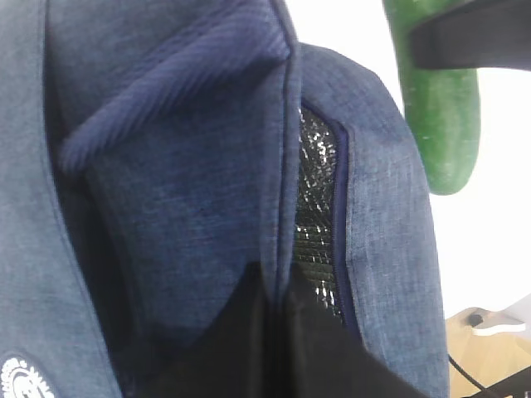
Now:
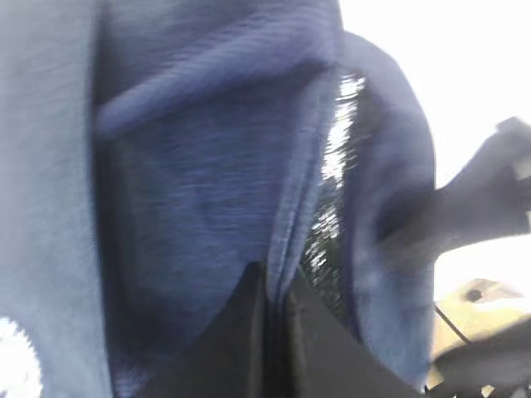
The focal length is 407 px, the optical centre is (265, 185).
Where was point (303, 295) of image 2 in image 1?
on the gripper
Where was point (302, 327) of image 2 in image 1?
on the gripper
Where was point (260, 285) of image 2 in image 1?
on the gripper
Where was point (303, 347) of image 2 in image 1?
on the gripper
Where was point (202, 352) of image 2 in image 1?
on the gripper
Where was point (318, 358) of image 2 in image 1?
on the gripper
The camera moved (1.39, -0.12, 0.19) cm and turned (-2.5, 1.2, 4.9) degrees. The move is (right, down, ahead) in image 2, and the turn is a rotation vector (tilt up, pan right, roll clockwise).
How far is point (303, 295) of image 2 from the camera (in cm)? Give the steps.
Match in image 1: it moves with the camera, so can't triangulate
Estimated depth ≈ 9.6 cm
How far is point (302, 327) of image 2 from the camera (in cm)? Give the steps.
Match in image 1: it moves with the camera, so can't triangulate
Estimated depth ≈ 8.3 cm
